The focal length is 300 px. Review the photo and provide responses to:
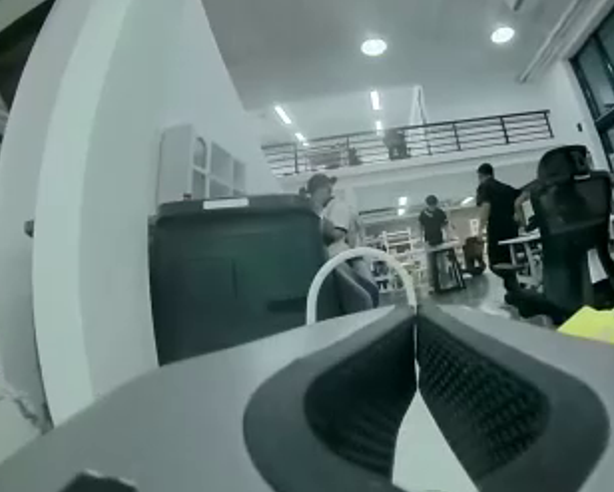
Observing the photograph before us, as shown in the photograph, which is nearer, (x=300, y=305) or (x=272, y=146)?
(x=300, y=305)

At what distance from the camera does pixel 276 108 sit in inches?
233.19

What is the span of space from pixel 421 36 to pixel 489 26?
140.1 centimetres

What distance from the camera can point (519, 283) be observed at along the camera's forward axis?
1.32 metres

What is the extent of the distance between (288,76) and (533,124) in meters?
5.54

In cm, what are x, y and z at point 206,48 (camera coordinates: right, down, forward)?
(-110.4, -180.9, 260.6)

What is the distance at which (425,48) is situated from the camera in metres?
4.70

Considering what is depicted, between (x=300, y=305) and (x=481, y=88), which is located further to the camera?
(x=481, y=88)

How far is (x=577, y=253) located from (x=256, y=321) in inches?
52.24

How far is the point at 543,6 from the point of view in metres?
3.09

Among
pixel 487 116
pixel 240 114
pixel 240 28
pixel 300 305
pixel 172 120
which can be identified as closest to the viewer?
pixel 300 305

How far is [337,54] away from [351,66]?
0.42m

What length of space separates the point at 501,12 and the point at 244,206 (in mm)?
5945

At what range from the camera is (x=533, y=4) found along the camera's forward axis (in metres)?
3.10

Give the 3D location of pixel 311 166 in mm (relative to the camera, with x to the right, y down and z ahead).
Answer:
(55, -1554, 5907)

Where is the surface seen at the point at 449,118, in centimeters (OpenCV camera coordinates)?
(296.3, -269.2, 548.2)

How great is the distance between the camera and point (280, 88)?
18.896ft

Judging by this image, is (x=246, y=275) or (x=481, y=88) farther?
(x=481, y=88)

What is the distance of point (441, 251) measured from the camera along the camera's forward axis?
4564 mm

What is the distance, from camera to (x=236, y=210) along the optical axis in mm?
885

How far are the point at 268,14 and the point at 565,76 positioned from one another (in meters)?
6.32

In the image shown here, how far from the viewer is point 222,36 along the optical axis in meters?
4.67

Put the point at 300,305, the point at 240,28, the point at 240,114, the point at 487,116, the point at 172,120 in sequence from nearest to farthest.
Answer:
the point at 300,305 < the point at 172,120 < the point at 240,114 < the point at 240,28 < the point at 487,116
